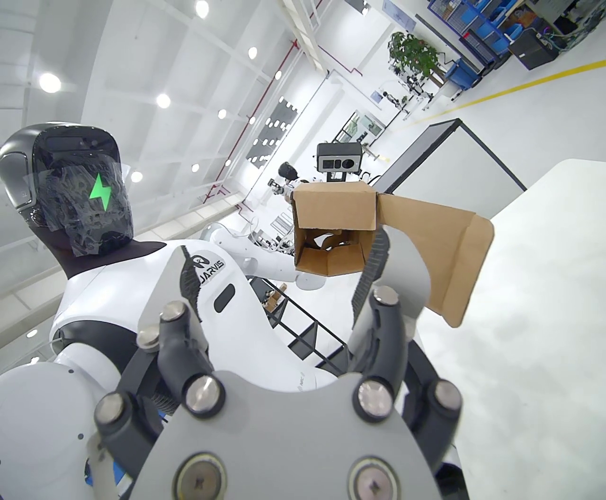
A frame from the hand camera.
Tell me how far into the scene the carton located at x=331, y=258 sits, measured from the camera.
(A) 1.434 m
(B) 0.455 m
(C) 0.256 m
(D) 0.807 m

C

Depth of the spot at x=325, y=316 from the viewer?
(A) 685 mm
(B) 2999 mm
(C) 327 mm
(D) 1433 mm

B

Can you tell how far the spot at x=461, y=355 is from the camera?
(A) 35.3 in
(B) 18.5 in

B

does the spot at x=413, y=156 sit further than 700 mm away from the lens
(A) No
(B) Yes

B

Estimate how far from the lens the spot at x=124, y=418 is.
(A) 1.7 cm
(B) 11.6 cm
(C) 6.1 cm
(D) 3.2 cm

C

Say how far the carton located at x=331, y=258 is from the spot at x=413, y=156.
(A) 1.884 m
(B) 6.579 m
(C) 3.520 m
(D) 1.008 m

D

